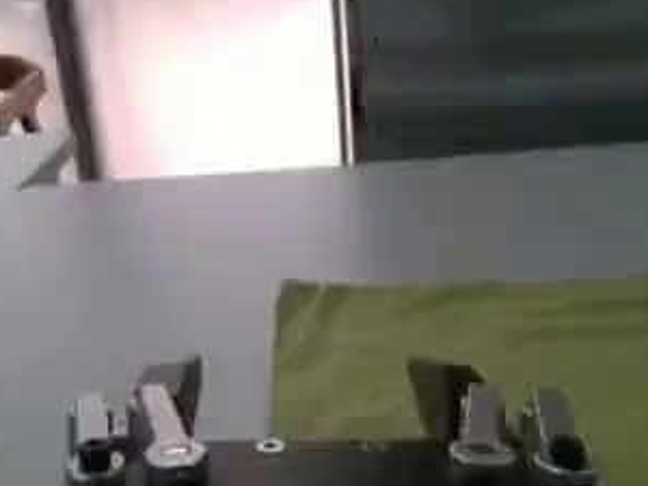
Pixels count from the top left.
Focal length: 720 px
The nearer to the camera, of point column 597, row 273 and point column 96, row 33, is point column 597, row 273.
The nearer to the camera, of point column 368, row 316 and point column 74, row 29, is point column 368, row 316.
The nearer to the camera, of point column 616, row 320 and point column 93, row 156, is point column 616, row 320.
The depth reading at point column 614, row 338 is 39.7 centimetres.
